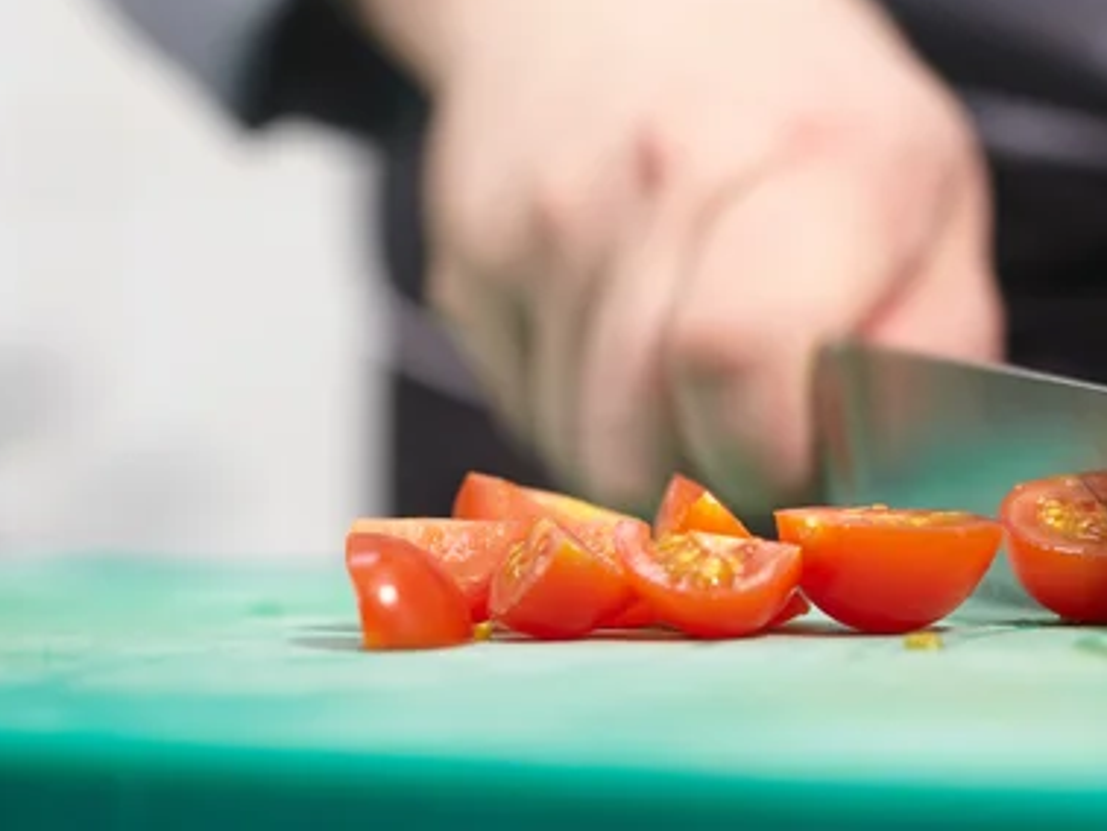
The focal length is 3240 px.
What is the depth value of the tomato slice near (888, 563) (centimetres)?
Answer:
49.1 centimetres
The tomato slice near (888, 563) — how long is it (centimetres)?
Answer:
3.2 centimetres
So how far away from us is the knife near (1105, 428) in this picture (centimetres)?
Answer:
51.7 centimetres
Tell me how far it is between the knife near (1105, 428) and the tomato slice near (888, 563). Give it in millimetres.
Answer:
48 millimetres
